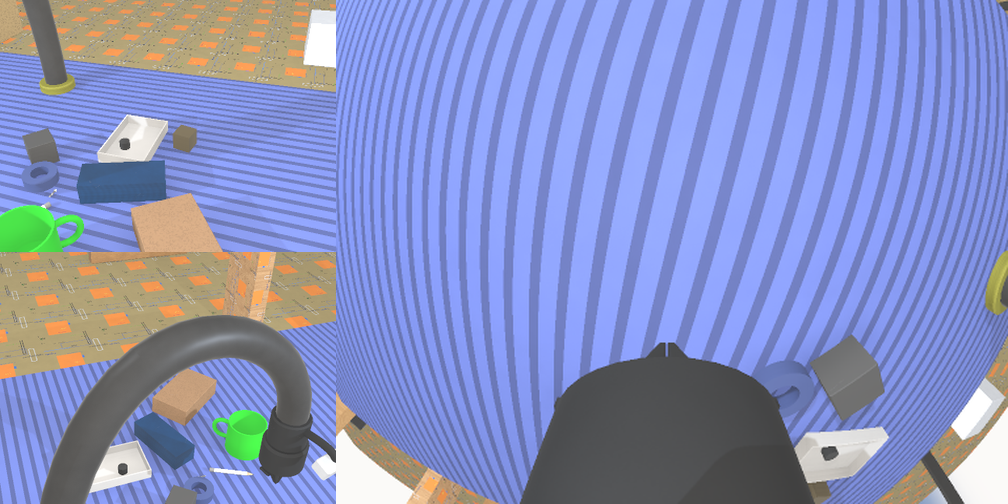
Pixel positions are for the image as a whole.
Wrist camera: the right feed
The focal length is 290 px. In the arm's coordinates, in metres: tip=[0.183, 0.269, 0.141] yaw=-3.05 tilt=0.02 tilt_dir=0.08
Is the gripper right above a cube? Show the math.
Cube: pixel (848, 377)
Spot straight below the gripper: (669, 292)
Gap right in the picture: about 0.151 m
Gap up in the picture: about -0.063 m
Picture right, in the arm's axes = (cos(yaw), sin(yaw)) = (cos(-3.05), sin(-3.05)) = (-0.996, -0.091)
Picture up, in the arm's axes = (-sin(yaw), cos(yaw)) = (0.091, -0.996)
Move = gap right * picture right + gap up * picture up = 0.151 * (-0.996, -0.091) + (-0.063) * (0.091, -0.996) = (-0.156, 0.049) m
Goal = tip + move = (0.183, 0.269) + (-0.156, 0.049) = (0.027, 0.318) m
Distance to move = sqrt((-0.156)^2 + 0.049^2) = 0.164 m
Lined up (within 0.02 m)? 0.164 >= 0.02, so no
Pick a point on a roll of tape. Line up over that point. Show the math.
Roll of tape: pixel (788, 375)
Spot straight below the gripper: (669, 292)
Gap right in the picture: about 0.104 m
Gap up in the picture: about -0.074 m
Picture right, in the arm's axes = (cos(yaw), sin(yaw)) = (cos(-3.05), sin(-3.05)) = (-0.996, -0.091)
Picture up, in the arm's axes = (-sin(yaw), cos(yaw)) = (0.091, -0.996)
Move = gap right * picture right + gap up * picture up = 0.104 * (-0.996, -0.091) + (-0.074) * (0.091, -0.996) = (-0.110, 0.064) m
Goal = tip + move = (0.183, 0.269) + (-0.110, 0.064) = (0.073, 0.333) m
Distance to move = sqrt((-0.110)^2 + 0.064^2) = 0.127 m
Lined up before the move (within 0.02 m)? 0.127 >= 0.02, so no
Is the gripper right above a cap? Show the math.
Cap: pixel (830, 453)
Spot straight below the gripper: (669, 292)
Gap right in the picture: about 0.204 m
Gap up in the picture: about -0.227 m
Picture right, in the arm's axes = (cos(yaw), sin(yaw)) = (cos(-3.05), sin(-3.05)) = (-0.996, -0.091)
Picture up, in the arm's axes = (-sin(yaw), cos(yaw)) = (0.091, -0.996)
Move = gap right * picture right + gap up * picture up = 0.204 * (-0.996, -0.091) + (-0.227) * (0.091, -0.996) = (-0.224, 0.208) m
Goal = tip + move = (0.183, 0.269) + (-0.224, 0.208) = (-0.041, 0.477) m
Distance to move = sqrt((-0.224)^2 + 0.208^2) = 0.306 m
Lined up (within 0.02 m)? 0.306 >= 0.02, so no
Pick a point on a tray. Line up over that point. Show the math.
Tray: pixel (847, 453)
Spot straight below the gripper: (669, 292)
Gap right in the picture: about 0.256 m
Gap up in the picture: about -0.267 m
Picture right, in the arm's axes = (cos(yaw), sin(yaw)) = (cos(-3.05), sin(-3.05)) = (-0.996, -0.091)
Picture up, in the arm's axes = (-sin(yaw), cos(yaw)) = (0.091, -0.996)
Move = gap right * picture right + gap up * picture up = 0.256 * (-0.996, -0.091) + (-0.267) * (0.091, -0.996) = (-0.279, 0.243) m
Goal = tip + move = (0.183, 0.269) + (-0.279, 0.243) = (-0.096, 0.512) m
Distance to move = sqrt((-0.279)^2 + 0.243^2) = 0.370 m
Lined up before the move (within 0.02 m)? 0.370 >= 0.02, so no
